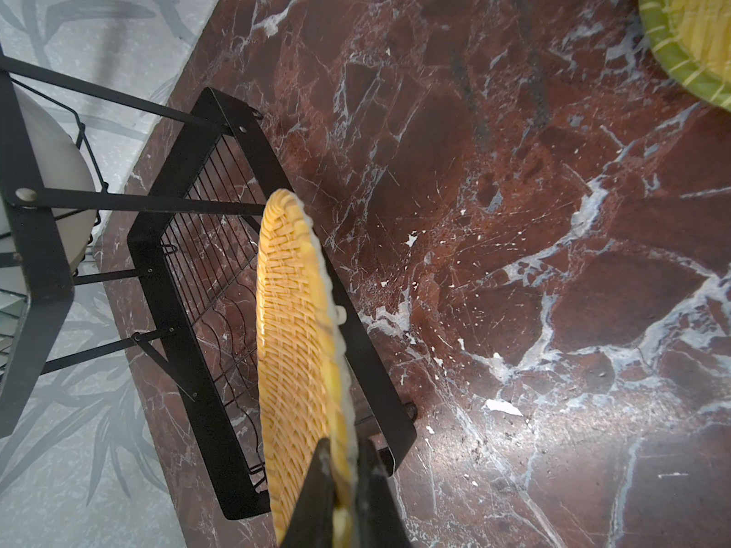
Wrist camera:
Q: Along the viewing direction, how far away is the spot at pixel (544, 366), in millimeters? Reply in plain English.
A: The spot at pixel (544, 366) sits 258 millimeters from the camera.
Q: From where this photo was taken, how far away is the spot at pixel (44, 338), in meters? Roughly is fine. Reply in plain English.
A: Relative to the camera, the spot at pixel (44, 338) sits at a depth of 0.16 meters.
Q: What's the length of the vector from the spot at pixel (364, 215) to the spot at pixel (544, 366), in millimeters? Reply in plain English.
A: The Euclidean distance from the spot at pixel (364, 215) to the spot at pixel (544, 366) measures 203 millimeters.
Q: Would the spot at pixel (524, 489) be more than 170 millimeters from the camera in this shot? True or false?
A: true
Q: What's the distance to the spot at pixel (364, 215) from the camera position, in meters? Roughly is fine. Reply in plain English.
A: The depth of the spot at pixel (364, 215) is 0.32 meters.
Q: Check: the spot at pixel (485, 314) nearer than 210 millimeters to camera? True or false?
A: false
